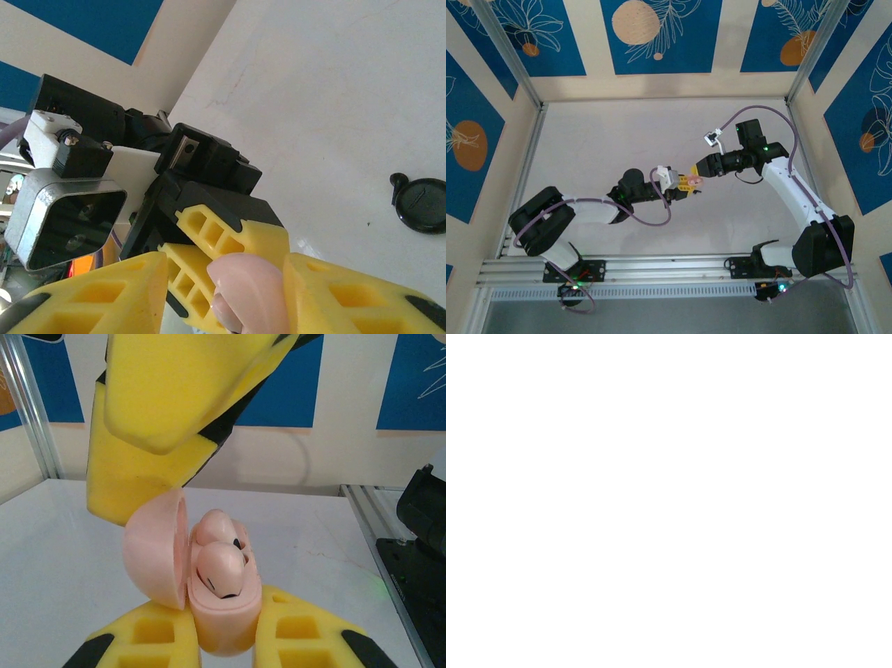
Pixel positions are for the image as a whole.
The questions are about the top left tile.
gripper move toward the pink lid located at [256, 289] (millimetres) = right by 10; down by 5; back by 6
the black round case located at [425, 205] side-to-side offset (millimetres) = right by 173
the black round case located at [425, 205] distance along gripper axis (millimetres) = 126
